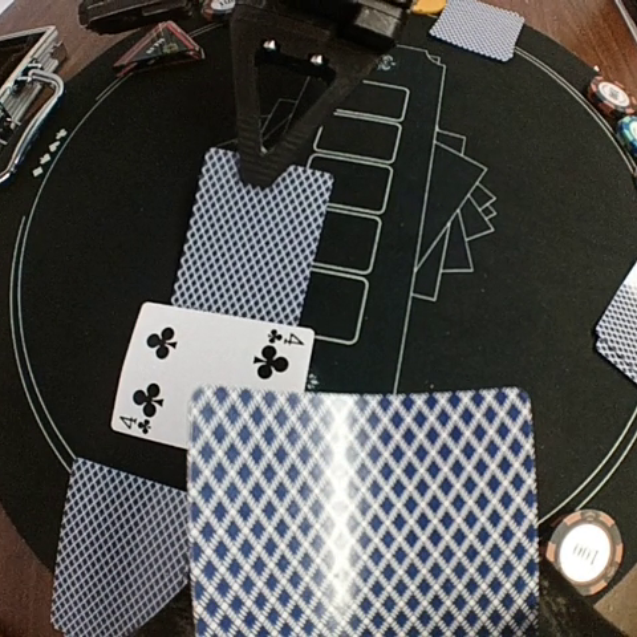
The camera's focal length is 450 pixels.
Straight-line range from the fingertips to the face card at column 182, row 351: 138 mm.
